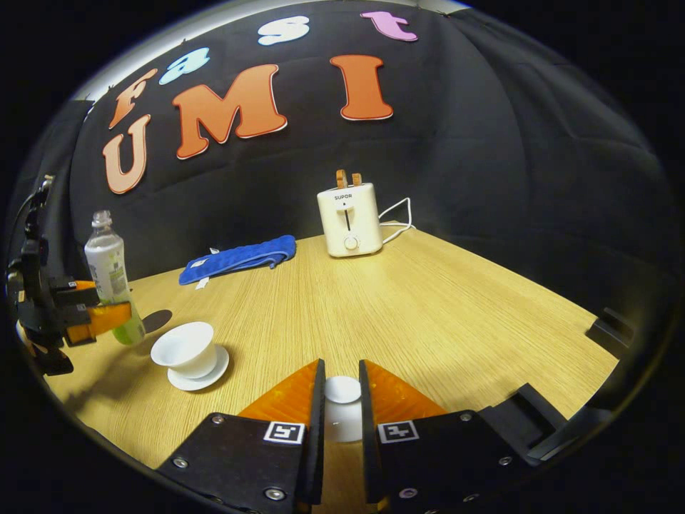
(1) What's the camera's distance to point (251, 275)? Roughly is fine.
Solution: 0.51 m.
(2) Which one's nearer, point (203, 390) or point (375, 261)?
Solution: Point (203, 390).
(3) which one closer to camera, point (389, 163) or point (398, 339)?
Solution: Point (398, 339).
